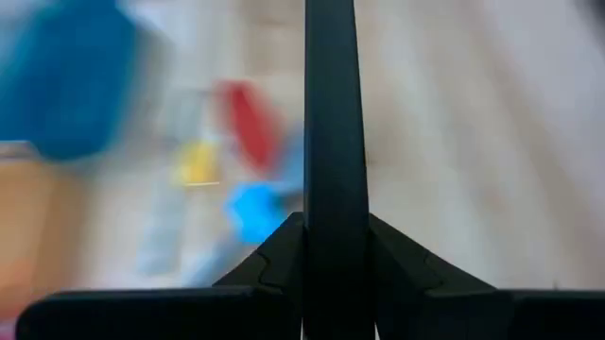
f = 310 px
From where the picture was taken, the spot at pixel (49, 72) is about 0.51m away.
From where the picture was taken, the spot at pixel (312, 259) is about 0.08m away.
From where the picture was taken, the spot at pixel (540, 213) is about 0.22m away.
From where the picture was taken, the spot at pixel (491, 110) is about 0.26m away.
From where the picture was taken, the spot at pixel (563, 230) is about 0.21m away.
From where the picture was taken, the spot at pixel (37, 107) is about 0.48m away.
